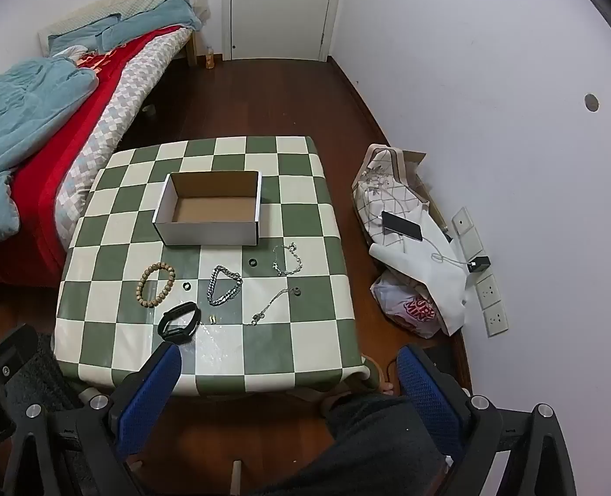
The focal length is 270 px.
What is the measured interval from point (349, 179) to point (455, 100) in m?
0.633

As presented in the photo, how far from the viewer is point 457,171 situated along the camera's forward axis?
85.0 centimetres

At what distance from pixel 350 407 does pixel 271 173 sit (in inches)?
20.32

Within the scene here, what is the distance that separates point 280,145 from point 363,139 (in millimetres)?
984

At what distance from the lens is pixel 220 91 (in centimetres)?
158.1

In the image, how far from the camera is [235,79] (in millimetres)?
1702

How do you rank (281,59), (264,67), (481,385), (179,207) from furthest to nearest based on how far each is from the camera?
(281,59) → (264,67) → (481,385) → (179,207)

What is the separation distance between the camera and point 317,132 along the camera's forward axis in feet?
4.665

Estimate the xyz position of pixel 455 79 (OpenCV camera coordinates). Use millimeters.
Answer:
(566, -637, 741)

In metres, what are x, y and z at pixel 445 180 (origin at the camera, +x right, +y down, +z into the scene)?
(0.545, -0.269, 0.927)

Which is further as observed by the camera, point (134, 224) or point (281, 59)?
point (281, 59)

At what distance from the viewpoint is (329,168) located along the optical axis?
1.272 metres

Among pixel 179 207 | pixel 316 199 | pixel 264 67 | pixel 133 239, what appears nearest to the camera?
pixel 133 239

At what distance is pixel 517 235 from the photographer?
60.6cm

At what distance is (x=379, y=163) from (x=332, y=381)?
0.773 meters

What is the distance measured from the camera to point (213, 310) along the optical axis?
410 mm

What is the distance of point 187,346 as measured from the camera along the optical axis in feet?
1.218

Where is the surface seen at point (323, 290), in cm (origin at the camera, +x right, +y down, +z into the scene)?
(3.1, 7.2, 45.7)

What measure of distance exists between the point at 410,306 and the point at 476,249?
310 mm

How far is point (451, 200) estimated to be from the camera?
2.963 ft

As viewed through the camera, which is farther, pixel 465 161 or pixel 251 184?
pixel 465 161

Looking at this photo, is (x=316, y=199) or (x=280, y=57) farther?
(x=280, y=57)

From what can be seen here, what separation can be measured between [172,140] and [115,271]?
111.9 cm
